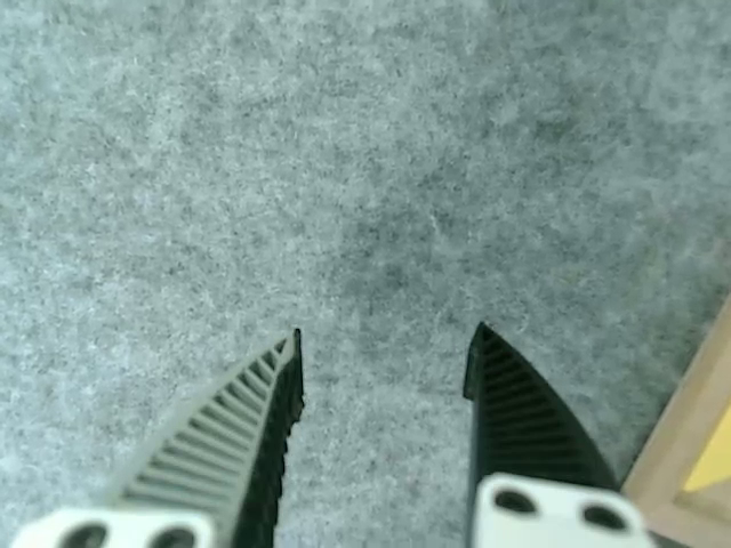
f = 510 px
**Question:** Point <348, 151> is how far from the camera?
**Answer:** Somewhere near 13.7 cm.

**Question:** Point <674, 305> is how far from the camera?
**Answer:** Somewhere near 14.2 cm.

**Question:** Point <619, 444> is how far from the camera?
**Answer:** Somewhere near 15.0 cm.

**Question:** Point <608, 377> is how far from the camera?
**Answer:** Somewhere near 14.6 cm.

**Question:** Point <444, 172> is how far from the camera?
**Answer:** Somewhere near 13.8 cm.

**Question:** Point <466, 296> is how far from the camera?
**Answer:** Somewhere near 14.3 cm.

